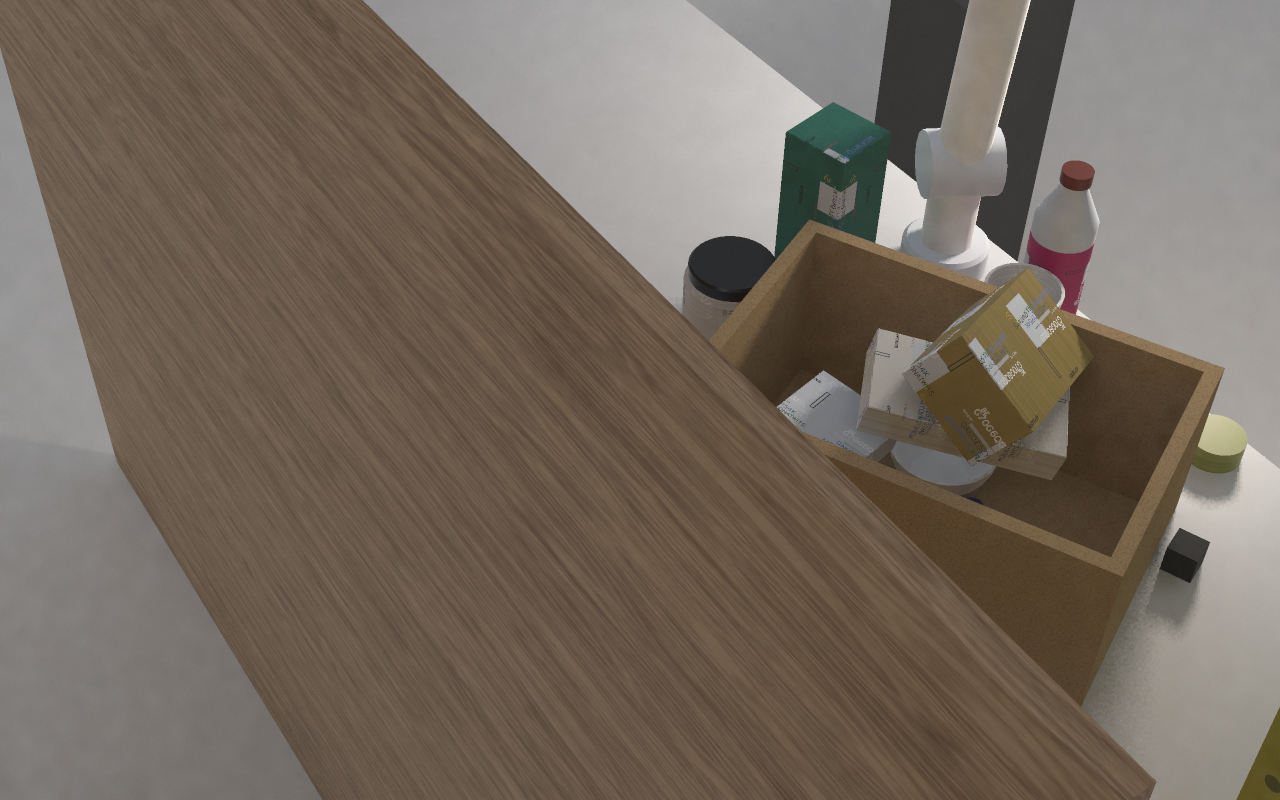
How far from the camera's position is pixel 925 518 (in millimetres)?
1312

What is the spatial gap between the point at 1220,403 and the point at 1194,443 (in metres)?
1.677

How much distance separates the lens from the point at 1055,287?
1613 mm

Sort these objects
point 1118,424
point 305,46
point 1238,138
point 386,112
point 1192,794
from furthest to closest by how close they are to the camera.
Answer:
point 1238,138 → point 1118,424 → point 1192,794 → point 305,46 → point 386,112

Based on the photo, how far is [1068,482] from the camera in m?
1.540

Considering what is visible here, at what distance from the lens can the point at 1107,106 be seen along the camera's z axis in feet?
11.975

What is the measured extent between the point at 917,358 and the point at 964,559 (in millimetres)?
173

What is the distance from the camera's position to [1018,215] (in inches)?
123.40

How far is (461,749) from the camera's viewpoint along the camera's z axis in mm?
1613

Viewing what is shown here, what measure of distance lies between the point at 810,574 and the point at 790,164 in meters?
0.800

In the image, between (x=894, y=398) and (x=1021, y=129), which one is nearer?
(x=894, y=398)

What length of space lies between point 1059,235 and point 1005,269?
6.2 centimetres

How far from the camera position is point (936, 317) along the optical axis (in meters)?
1.514

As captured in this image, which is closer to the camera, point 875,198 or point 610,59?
point 875,198

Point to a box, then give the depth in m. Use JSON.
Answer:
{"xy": [999, 368], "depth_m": 1.334}

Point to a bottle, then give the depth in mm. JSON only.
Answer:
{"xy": [1066, 231], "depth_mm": 1591}

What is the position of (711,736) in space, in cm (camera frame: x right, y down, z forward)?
(4.5, 21.0, 106.6)

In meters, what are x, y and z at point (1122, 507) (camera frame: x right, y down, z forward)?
(0.429, 0.096, 1.519)

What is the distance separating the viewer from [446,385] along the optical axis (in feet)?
4.081
